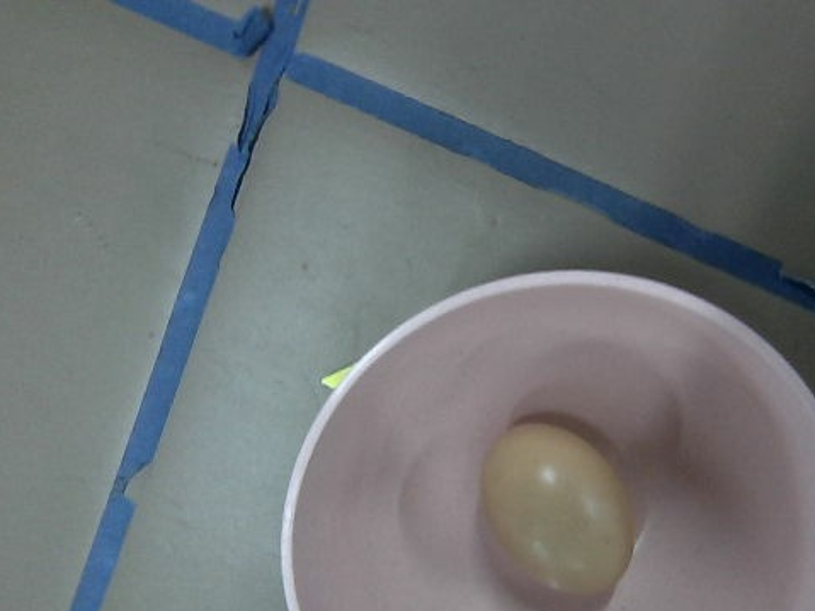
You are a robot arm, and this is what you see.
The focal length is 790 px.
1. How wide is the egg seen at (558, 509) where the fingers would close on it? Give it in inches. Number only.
2.1
